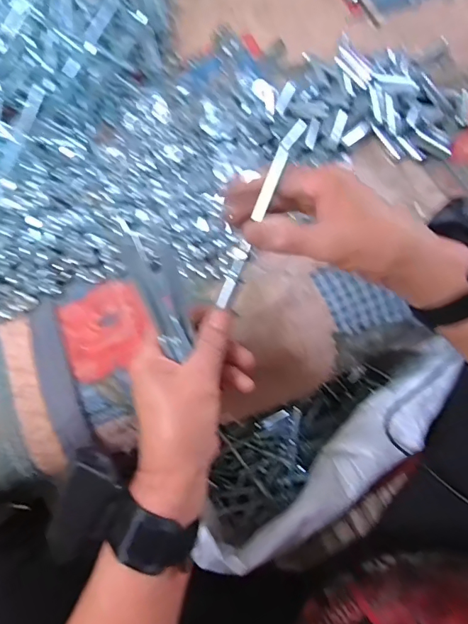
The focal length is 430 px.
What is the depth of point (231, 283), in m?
0.316
